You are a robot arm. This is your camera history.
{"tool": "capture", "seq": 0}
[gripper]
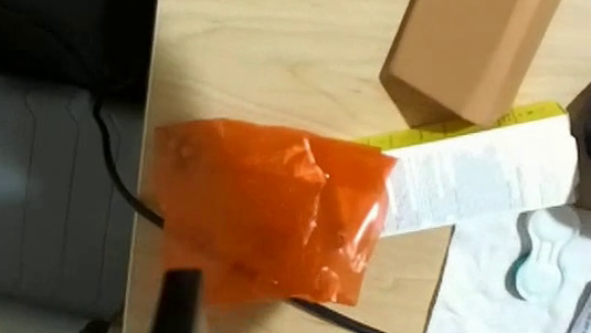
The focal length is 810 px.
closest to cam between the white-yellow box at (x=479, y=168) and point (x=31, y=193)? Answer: the white-yellow box at (x=479, y=168)
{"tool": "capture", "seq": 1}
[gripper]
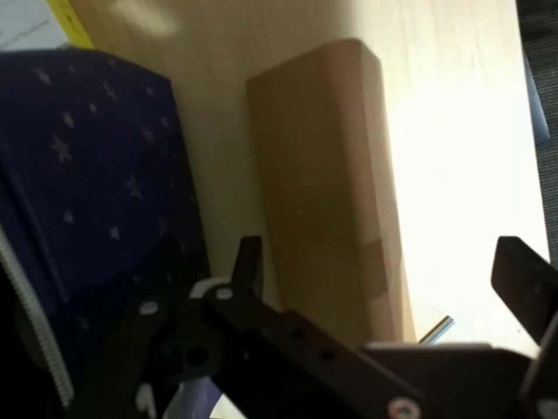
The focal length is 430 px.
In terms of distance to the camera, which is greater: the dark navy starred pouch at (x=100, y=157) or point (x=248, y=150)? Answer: point (x=248, y=150)
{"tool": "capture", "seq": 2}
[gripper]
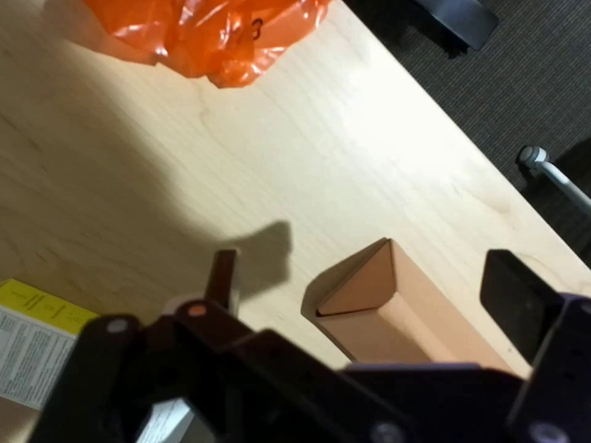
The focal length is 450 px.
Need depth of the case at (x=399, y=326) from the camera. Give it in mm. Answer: ~243 mm
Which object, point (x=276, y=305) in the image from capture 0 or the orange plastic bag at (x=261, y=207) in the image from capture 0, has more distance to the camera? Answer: point (x=276, y=305) in the image from capture 0
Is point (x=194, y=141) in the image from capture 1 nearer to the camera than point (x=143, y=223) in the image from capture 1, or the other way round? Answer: point (x=143, y=223) in the image from capture 1
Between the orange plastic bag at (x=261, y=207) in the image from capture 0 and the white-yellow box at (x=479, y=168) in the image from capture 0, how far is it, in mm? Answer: ~122 mm
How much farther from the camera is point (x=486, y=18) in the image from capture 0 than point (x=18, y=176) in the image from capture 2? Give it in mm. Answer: 150 mm
